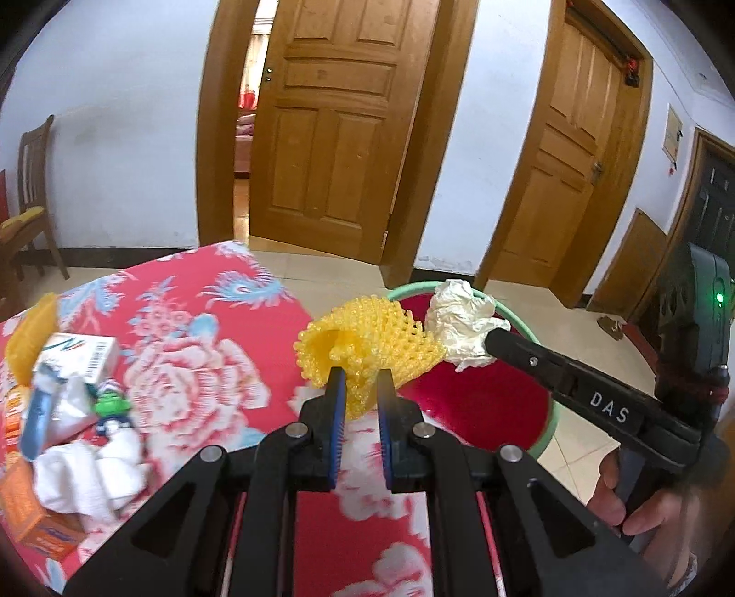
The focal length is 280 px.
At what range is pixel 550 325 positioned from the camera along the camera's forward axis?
55.55 inches

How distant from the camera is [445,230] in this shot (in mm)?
1226

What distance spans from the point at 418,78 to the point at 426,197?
582mm

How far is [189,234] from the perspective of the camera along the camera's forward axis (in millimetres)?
1076

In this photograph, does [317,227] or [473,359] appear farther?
[317,227]

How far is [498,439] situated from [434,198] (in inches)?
40.19

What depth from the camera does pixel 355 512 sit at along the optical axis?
0.431 ft

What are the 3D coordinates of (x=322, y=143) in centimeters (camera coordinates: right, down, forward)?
(-20.1, -78.5, 121.4)

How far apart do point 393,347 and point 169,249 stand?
1.375m

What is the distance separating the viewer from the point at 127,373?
162mm

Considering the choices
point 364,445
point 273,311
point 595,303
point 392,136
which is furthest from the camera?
point 595,303

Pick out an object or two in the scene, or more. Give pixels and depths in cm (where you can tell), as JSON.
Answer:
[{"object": "orange box", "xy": [37, 519]}, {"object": "white carton", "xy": [87, 356]}, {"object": "yellow foam fruit net", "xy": [368, 340]}, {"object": "green wrapper", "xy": [113, 407]}, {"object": "red floral cloth", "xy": [193, 331], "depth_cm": 21.6}]

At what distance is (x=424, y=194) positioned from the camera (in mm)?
1096

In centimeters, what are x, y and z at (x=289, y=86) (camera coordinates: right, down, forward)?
(-36.7, -107.0, 104.7)

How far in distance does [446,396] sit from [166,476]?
0.444 m

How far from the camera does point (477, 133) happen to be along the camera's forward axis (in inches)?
37.24

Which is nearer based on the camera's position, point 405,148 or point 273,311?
point 273,311

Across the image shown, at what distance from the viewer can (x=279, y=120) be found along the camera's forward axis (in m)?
1.162
